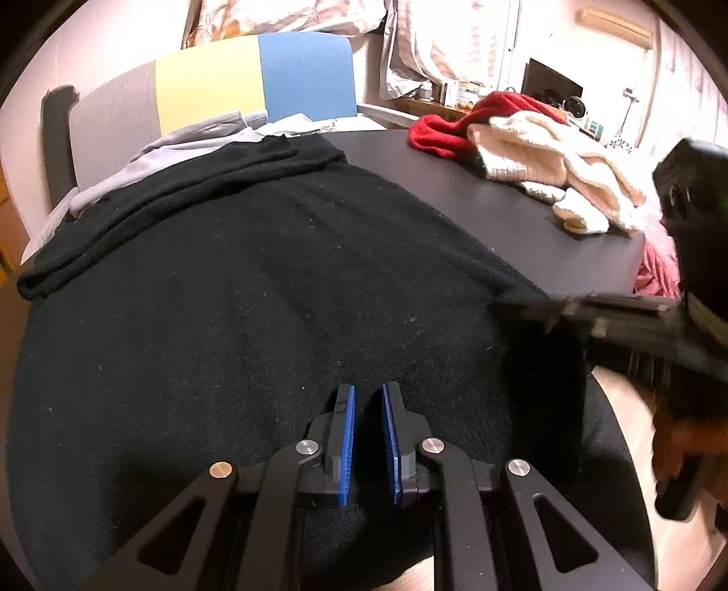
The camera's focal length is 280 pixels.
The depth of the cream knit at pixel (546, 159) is 28.1 centimeters.
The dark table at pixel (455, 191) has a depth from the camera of 28.5 centimeters.
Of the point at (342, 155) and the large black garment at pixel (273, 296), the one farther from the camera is the point at (342, 155).
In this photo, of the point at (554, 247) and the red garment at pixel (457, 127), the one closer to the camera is the point at (554, 247).
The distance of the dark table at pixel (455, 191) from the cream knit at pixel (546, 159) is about 16.5 centimeters.
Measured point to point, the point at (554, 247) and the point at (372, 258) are 18.8 centimeters apart.
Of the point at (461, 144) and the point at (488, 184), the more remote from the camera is the point at (461, 144).
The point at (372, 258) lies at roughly 16.5 centimeters from the camera.
